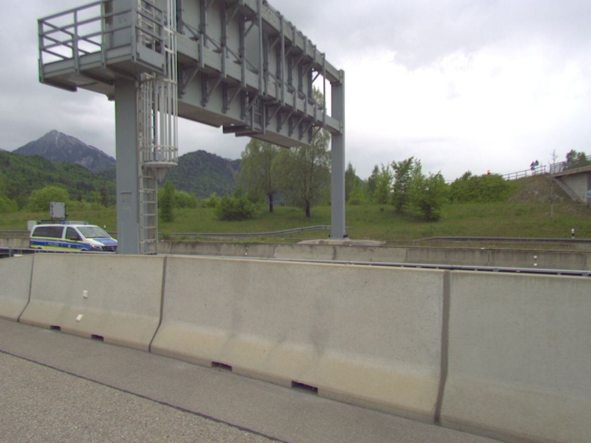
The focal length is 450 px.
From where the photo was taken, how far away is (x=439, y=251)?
21.1 meters

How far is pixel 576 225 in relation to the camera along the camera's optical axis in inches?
1667

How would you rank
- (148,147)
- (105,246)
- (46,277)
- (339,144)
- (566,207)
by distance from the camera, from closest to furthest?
(46,277)
(148,147)
(105,246)
(339,144)
(566,207)

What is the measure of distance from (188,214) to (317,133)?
150 feet

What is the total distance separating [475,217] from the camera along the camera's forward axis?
52.7m

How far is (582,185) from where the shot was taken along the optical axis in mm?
55579

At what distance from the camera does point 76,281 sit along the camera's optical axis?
6.74 metres

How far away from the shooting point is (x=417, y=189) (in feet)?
171

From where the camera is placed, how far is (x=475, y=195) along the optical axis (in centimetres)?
6008

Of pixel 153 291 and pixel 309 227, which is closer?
pixel 153 291

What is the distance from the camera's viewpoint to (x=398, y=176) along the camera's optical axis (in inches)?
2116

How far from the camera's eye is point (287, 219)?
53596 mm

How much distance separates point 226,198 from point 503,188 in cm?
3600

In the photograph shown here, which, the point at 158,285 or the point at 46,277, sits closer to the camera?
the point at 158,285

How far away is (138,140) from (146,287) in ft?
16.7

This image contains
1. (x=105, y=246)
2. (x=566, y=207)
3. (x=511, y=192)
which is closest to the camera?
(x=105, y=246)

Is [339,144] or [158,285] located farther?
[339,144]

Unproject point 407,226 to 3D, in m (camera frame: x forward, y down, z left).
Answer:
(47.95, 0.49, -11.53)

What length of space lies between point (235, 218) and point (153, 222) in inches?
1824

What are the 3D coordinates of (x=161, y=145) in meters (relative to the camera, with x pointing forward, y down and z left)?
(9.59, -1.57, 2.86)

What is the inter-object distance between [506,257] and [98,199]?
58820 mm

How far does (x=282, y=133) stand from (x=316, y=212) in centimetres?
3991

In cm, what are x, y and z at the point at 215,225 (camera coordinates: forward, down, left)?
(5386, 49, 958)
